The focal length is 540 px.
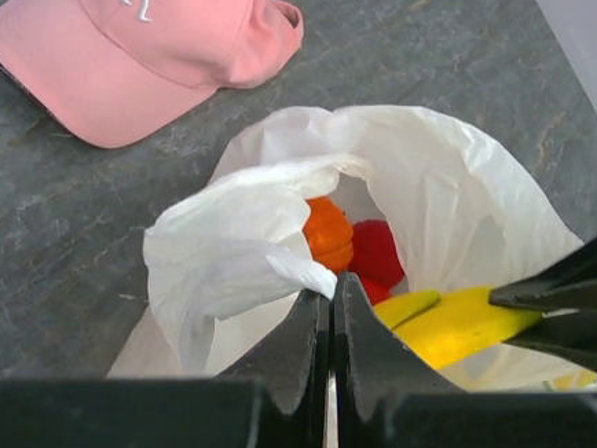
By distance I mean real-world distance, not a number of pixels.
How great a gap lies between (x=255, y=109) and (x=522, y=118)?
1.304 ft

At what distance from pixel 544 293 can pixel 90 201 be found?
0.340 metres

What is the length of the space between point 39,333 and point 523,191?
0.344m

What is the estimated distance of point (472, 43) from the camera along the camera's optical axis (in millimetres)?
718

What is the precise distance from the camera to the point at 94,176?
44.4cm

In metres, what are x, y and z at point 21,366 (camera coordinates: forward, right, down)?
(0.384, -0.190, 0.098)

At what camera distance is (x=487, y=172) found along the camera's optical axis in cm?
33.9

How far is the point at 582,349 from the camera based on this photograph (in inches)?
9.90

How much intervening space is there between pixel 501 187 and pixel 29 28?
364mm

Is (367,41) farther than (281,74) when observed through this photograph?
Yes

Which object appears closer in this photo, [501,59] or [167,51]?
[167,51]

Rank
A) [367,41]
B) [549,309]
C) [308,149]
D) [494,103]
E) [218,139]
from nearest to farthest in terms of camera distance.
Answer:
1. [549,309]
2. [308,149]
3. [218,139]
4. [367,41]
5. [494,103]

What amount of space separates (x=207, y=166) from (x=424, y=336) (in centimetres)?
27.2

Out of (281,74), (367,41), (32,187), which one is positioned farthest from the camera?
(367,41)

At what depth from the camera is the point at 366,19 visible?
0.637m

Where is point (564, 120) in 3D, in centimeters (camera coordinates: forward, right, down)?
(76.4, 39.3, -15.4)

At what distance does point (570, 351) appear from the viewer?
25.8cm

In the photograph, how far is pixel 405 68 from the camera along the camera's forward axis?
642 millimetres

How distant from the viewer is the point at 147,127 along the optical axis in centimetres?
46.4

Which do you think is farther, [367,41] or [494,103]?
[494,103]

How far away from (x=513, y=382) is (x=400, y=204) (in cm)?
13.8

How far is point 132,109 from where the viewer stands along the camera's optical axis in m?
0.448

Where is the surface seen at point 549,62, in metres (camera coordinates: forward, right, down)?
(0.791, 0.383, -0.247)
